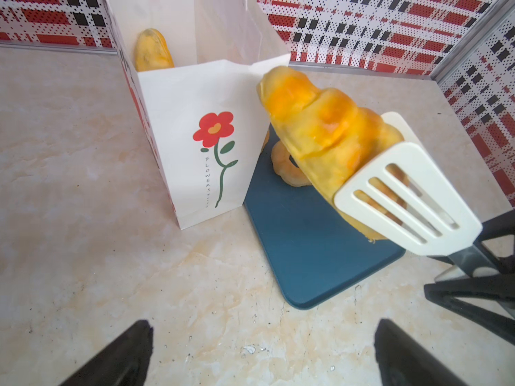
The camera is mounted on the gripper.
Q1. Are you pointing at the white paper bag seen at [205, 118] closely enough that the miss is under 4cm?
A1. no

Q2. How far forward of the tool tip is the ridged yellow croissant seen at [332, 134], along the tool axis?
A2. roughly 7.3cm

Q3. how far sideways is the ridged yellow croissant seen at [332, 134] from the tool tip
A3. right by 4.1cm

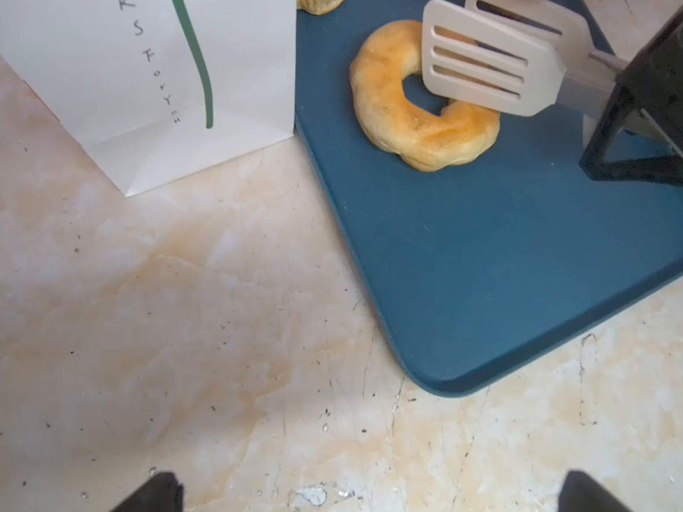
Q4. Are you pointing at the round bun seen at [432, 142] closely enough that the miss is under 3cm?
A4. no

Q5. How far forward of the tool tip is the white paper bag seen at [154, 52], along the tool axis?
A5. roughly 11.9cm

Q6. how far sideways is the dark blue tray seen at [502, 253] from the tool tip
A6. right by 9.3cm

